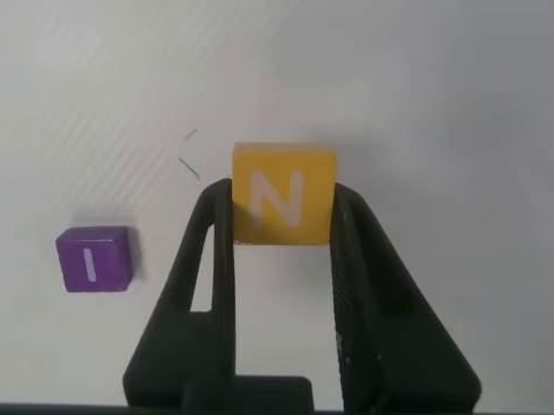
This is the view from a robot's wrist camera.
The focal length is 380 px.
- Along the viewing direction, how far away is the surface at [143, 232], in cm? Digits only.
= 18
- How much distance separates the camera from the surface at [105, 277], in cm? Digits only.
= 17
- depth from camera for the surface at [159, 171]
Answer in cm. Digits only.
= 17
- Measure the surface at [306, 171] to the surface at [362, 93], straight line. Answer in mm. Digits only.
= 76
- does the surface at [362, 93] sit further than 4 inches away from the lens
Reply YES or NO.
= YES
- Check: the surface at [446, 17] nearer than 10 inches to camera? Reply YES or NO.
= YES
